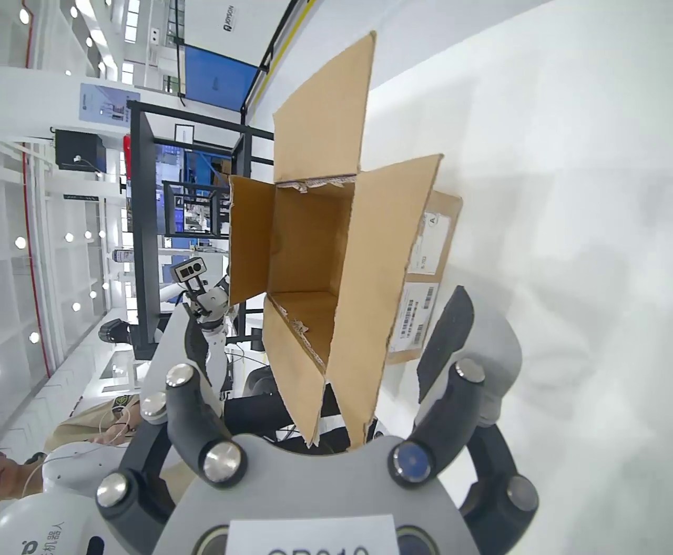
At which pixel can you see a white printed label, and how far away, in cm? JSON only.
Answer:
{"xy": [421, 309], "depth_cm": 35.0}

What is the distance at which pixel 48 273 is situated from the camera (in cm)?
364.7

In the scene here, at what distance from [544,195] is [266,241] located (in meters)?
0.434

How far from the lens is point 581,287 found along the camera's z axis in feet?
0.713

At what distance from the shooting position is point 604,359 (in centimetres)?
20.2

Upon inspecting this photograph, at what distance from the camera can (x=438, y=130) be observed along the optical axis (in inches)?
13.96

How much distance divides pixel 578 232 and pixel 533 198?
54 mm

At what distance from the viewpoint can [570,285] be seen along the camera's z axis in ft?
0.740

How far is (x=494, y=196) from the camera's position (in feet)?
0.946

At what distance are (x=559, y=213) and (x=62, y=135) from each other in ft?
13.748

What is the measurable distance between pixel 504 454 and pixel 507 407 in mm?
268

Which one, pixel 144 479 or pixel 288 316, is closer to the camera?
pixel 144 479

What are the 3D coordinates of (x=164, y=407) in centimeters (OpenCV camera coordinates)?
(-5.0, 3.9, 7.5)

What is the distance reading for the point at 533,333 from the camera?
25.4 cm

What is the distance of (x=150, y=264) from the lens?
0.877 meters

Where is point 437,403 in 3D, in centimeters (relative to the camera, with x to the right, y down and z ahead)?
(2.9, 3.4, 6.8)

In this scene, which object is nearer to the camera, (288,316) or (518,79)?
(518,79)

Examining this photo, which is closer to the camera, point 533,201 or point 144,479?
point 144,479
